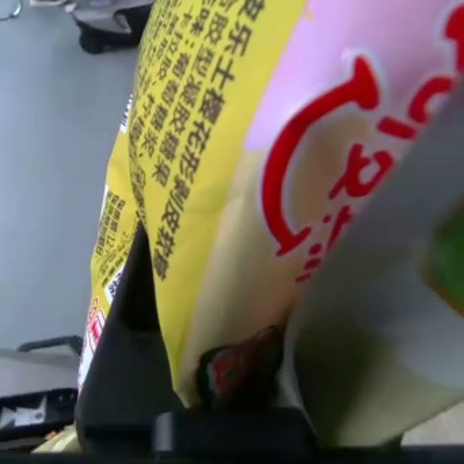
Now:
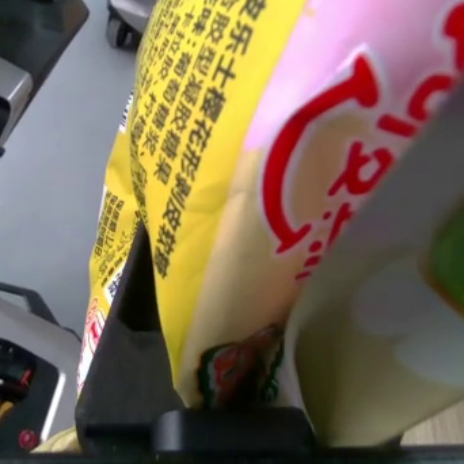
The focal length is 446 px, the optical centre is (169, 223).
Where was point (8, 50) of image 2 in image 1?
out of view
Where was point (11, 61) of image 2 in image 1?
out of view
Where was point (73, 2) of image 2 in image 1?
out of view
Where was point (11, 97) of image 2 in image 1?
out of view
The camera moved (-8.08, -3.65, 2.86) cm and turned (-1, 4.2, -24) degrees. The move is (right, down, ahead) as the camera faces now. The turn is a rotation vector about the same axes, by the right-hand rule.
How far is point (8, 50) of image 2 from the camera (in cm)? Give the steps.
In image 1: out of view, so can't triangulate
Depth ≈ 46.3 cm
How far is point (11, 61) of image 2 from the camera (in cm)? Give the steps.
In image 1: out of view, so can't triangulate
Depth ≈ 45.6 cm
